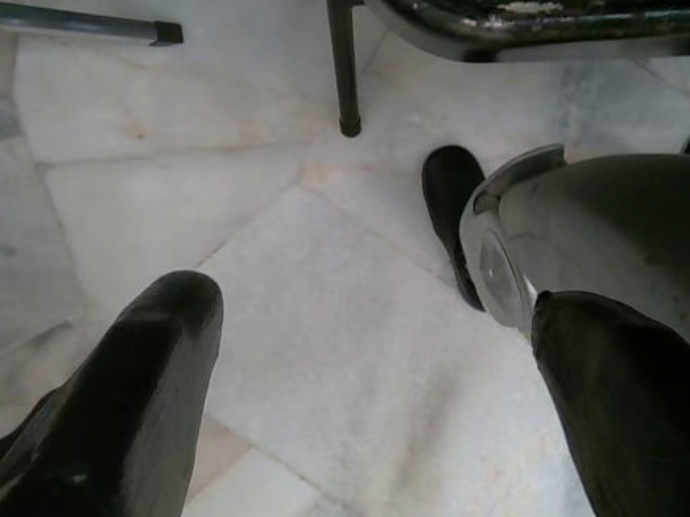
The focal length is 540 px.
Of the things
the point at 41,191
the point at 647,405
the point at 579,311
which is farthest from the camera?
the point at 41,191

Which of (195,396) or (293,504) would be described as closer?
(195,396)

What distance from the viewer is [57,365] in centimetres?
70.0

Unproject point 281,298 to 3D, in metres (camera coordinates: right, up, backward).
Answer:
(-0.077, -0.049, -0.654)

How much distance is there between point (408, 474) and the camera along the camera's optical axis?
0.679 meters

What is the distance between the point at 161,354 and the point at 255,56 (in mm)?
593

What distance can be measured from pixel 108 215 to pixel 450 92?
1.425 ft

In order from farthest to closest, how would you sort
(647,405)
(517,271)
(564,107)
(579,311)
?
(564,107), (517,271), (579,311), (647,405)

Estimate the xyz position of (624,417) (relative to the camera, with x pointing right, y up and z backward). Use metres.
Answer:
(0.038, -0.022, -0.075)

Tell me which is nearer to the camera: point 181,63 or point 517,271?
point 517,271

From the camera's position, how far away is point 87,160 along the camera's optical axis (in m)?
0.644

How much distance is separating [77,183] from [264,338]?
0.300 meters

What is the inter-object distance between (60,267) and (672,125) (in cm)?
74.2

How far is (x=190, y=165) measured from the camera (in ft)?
2.082

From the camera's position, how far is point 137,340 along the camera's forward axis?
0.232 feet

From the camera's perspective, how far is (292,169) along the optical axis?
0.625m

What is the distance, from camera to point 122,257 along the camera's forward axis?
2.179 ft

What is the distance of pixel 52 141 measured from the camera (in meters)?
0.643

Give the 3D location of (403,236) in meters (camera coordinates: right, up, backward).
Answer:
(0.067, 0.026, -0.628)

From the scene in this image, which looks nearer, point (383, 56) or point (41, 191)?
point (383, 56)

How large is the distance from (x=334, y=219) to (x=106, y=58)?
33.0cm

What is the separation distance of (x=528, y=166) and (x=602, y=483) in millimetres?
235

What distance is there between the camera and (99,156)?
0.642m
